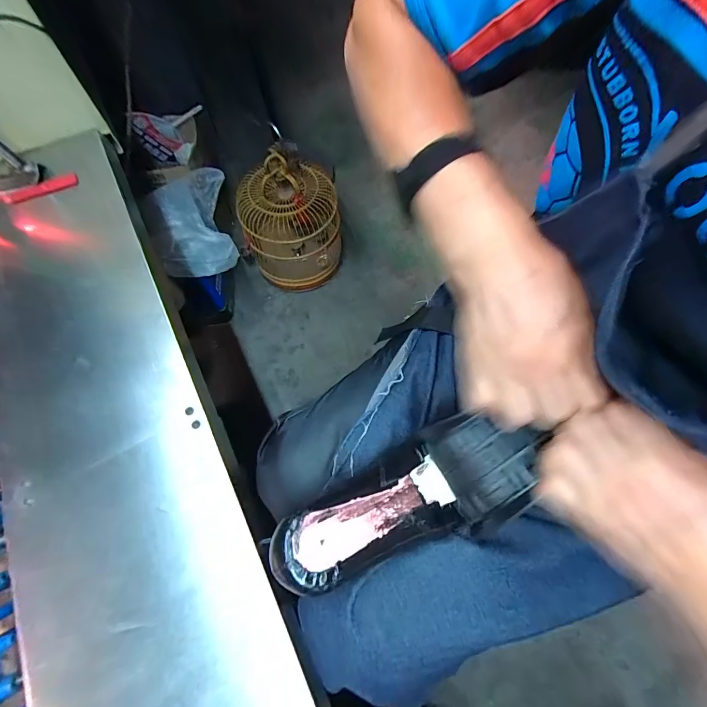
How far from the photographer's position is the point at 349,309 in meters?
1.389

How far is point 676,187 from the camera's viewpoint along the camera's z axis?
6.36 inches

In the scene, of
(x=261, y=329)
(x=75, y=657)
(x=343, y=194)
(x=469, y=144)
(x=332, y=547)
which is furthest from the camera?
(x=343, y=194)

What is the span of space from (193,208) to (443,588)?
41.07 inches

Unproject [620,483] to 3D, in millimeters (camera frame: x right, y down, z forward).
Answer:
(159, 78, 205)

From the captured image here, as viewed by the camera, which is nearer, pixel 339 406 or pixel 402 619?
pixel 402 619

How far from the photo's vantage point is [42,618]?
13.47 inches

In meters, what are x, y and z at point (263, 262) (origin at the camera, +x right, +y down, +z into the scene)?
(-0.329, -0.333, 1.255)

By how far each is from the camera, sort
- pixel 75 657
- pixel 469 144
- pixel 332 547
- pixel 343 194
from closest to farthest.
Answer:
pixel 469 144, pixel 332 547, pixel 75 657, pixel 343 194

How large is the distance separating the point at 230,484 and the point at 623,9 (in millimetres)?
460

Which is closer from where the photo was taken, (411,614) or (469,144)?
(469,144)

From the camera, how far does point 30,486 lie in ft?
1.280

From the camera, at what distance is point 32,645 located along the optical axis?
0.333 meters

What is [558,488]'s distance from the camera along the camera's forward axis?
0.230 metres

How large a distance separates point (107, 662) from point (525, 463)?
432 mm

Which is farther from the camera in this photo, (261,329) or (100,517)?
(261,329)

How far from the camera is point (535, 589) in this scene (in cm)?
30.3

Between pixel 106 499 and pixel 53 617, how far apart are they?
0.111 metres

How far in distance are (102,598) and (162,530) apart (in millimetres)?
79

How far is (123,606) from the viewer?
1.141 feet

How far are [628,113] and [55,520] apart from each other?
59.0cm

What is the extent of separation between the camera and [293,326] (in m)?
1.345

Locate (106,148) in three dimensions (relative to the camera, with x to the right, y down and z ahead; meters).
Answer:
(-0.470, -0.389, 0.655)
